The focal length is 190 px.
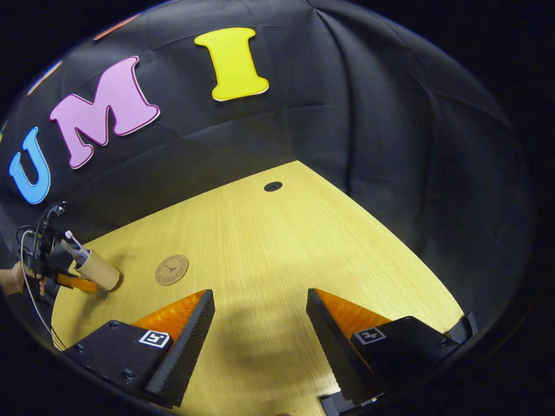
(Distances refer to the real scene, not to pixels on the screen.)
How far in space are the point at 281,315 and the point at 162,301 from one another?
0.221 meters

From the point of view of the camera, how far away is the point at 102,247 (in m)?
0.450

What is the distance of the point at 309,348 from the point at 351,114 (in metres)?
0.666

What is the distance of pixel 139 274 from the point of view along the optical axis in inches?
12.56

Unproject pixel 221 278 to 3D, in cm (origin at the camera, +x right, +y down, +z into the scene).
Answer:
(-9.3, 13.9, 28.9)

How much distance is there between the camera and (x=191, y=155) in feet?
1.621

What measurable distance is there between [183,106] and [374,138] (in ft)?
1.831

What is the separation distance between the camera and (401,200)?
513 millimetres

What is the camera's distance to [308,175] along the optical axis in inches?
20.89

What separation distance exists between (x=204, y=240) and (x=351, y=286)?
31.8 centimetres

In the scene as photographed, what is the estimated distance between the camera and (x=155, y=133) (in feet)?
1.311

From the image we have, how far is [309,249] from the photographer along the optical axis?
1.013 ft

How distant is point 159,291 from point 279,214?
317 millimetres

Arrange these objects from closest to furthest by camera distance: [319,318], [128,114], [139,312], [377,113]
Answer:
1. [319,318]
2. [139,312]
3. [128,114]
4. [377,113]

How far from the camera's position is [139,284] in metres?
0.293

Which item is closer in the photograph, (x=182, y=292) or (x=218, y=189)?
(x=182, y=292)

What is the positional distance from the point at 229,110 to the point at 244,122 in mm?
62

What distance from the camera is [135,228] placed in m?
0.503

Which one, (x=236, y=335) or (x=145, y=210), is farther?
(x=145, y=210)

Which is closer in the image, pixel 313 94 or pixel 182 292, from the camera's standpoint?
pixel 182 292

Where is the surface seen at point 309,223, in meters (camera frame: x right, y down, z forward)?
(0.063, 0.035, 0.366)

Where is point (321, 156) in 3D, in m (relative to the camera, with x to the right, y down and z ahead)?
(0.157, -0.202, 0.621)

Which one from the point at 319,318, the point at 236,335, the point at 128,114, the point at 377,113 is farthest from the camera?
the point at 377,113
